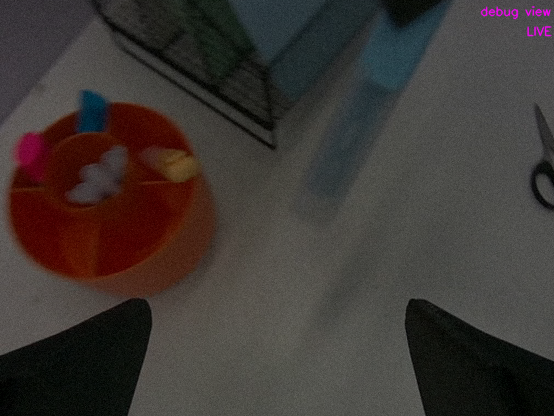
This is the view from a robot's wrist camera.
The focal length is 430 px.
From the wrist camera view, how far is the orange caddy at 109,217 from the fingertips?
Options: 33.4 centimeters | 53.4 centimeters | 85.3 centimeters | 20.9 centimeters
20.9 centimeters
